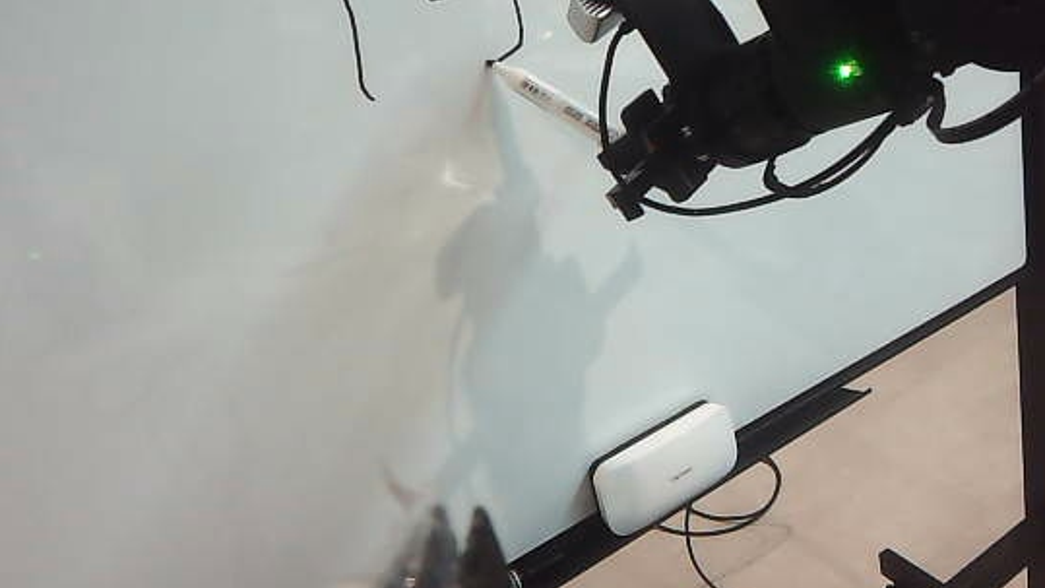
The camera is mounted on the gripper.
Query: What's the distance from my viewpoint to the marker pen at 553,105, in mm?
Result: I'd say 601 mm.
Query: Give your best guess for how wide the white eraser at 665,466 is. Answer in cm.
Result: Close to 6.5 cm.
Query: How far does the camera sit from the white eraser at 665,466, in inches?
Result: 27.0 in.
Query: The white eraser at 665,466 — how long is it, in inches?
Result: around 5.1 in
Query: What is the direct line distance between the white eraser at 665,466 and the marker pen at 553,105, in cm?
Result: approx 30.0 cm
